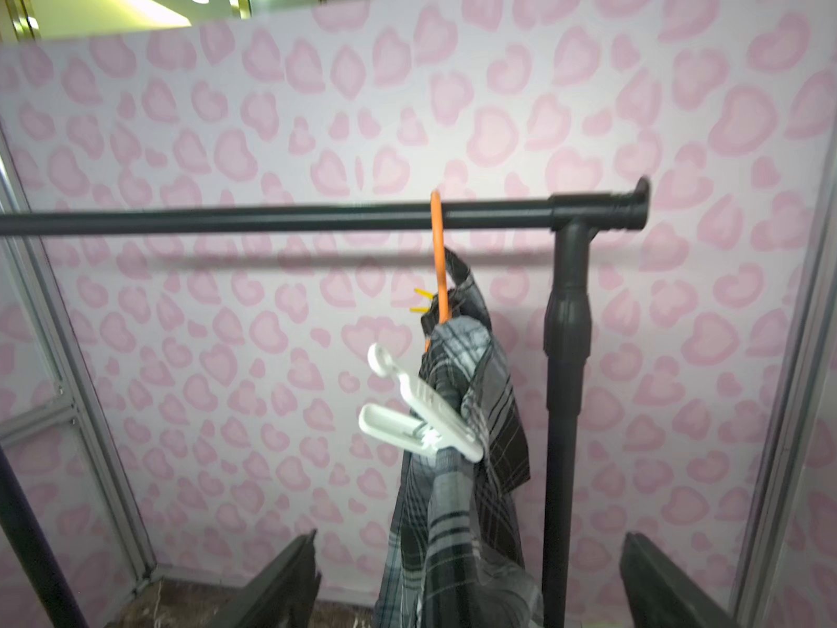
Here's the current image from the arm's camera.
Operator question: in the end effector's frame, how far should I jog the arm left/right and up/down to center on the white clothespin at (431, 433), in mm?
Aligning the claw with the white clothespin at (431, 433) in the end effector's frame takes 18 millimeters left and 31 millimeters down.
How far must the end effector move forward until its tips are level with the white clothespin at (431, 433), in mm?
Estimated 62 millimeters.
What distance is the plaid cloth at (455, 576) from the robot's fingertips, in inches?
The fingertips are 1 inch from the plaid cloth at (455, 576).
